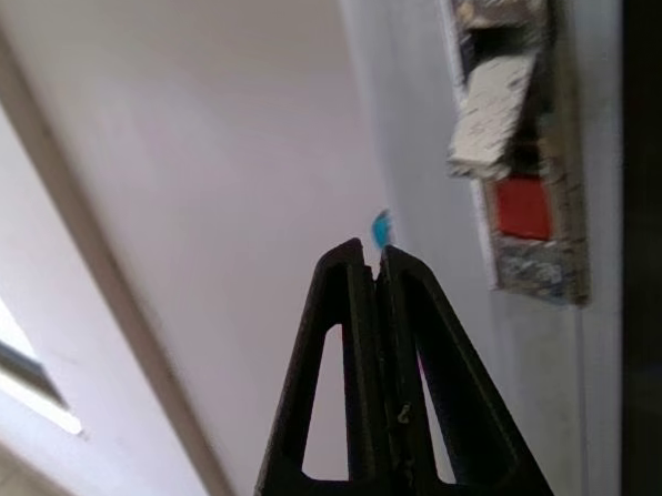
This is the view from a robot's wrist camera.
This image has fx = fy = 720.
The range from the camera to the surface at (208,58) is 0.58 metres.
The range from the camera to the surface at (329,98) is 0.52 metres.
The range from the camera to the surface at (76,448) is 1.55 metres.
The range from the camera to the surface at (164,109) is 0.65 metres.
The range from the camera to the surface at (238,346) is 0.84 metres.
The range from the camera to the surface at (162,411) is 1.04 metres.
